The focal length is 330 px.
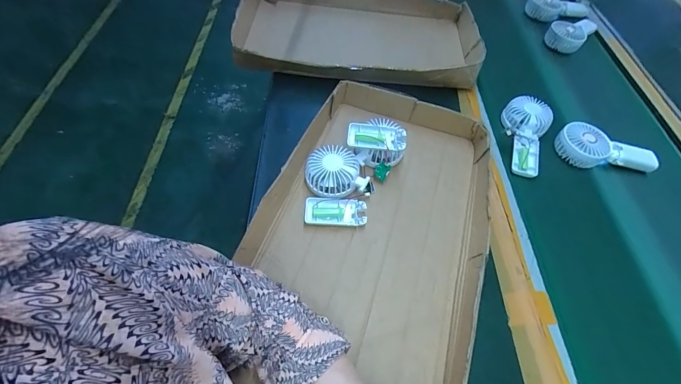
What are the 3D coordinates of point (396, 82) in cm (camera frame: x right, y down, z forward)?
(11.6, -22.7, 68.3)

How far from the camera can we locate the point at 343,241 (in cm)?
49.9

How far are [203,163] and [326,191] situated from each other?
104.0 centimetres

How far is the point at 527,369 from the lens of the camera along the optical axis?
1.384ft

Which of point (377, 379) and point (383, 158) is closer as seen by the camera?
point (377, 379)

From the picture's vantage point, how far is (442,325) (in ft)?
1.436

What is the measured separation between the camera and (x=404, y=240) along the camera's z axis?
50.8 cm

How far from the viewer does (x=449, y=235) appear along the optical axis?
1.699 feet

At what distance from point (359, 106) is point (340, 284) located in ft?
1.163

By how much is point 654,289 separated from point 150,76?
65.62 inches

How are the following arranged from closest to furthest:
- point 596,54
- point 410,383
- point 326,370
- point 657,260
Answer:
point 326,370
point 410,383
point 657,260
point 596,54

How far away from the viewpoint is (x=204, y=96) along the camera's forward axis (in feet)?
4.975

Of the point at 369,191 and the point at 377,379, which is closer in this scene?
the point at 377,379

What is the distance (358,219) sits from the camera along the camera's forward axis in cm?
51.0

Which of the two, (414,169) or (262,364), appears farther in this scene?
(414,169)

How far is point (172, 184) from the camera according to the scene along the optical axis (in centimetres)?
131.2

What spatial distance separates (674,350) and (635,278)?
104 millimetres

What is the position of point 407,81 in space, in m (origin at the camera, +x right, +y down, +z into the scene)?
(0.139, -0.229, 0.682)

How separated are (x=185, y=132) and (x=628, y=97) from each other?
145.3 centimetres

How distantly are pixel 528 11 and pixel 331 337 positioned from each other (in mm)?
1020

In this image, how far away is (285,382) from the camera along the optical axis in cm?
33.6

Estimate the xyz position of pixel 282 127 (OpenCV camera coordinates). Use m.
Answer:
(-0.110, -0.123, 0.624)

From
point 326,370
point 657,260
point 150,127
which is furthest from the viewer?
point 150,127
